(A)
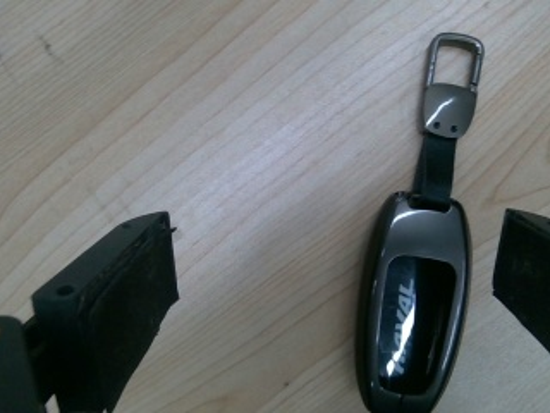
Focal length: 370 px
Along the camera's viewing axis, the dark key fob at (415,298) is 5.3 inches out.
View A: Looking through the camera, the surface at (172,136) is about 6.5 inches away.
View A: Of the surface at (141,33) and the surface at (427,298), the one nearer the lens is the surface at (427,298).
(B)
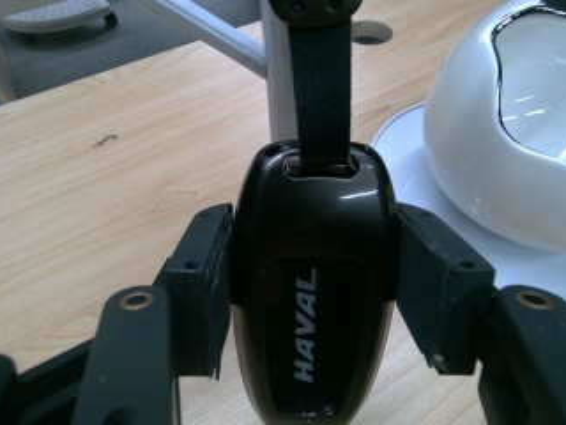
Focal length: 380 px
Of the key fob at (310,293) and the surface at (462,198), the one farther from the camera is the surface at (462,198).
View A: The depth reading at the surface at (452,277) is 5.3 inches.
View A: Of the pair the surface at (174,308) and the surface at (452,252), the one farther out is the surface at (174,308).
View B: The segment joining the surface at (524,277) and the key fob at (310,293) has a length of 6.6 inches.
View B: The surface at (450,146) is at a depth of 7.4 inches.
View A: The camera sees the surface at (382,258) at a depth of 5.4 inches.
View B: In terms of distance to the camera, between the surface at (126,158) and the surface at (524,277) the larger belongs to the surface at (126,158).
